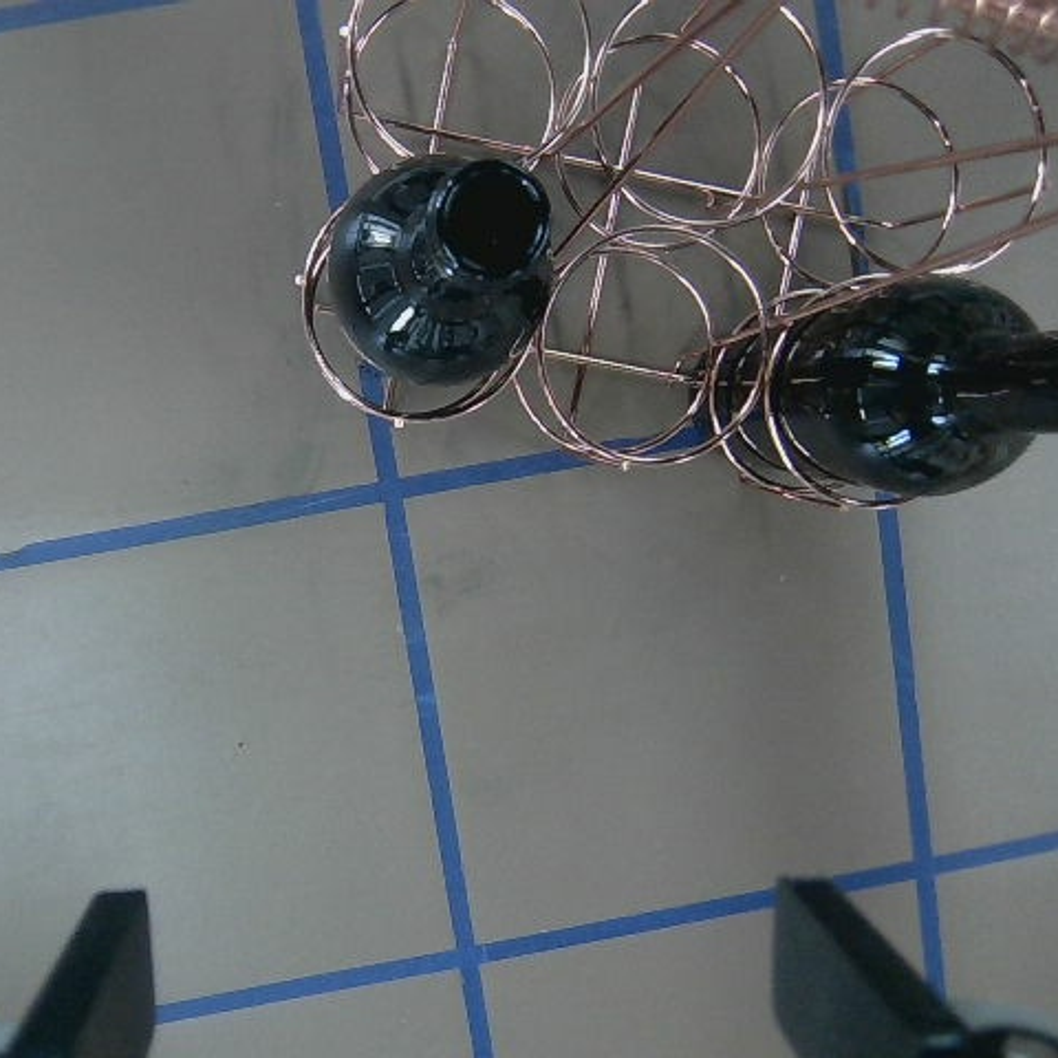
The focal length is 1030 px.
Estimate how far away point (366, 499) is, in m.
0.486
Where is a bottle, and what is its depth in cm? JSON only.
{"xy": [441, 247], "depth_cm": 22.6}
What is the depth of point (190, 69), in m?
0.460
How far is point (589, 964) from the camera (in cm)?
51.9
